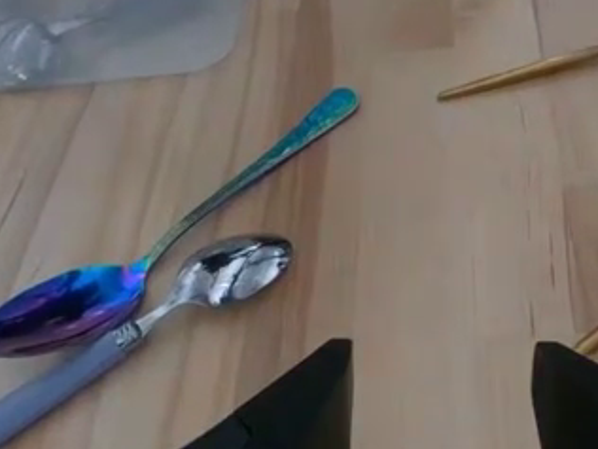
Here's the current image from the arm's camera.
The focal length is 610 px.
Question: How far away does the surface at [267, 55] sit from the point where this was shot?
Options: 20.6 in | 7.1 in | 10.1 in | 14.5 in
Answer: 14.5 in

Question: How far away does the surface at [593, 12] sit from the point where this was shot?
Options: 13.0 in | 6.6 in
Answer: 13.0 in

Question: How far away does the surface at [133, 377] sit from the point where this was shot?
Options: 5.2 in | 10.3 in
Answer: 10.3 in

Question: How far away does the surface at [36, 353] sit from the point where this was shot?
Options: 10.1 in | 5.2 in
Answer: 10.1 in

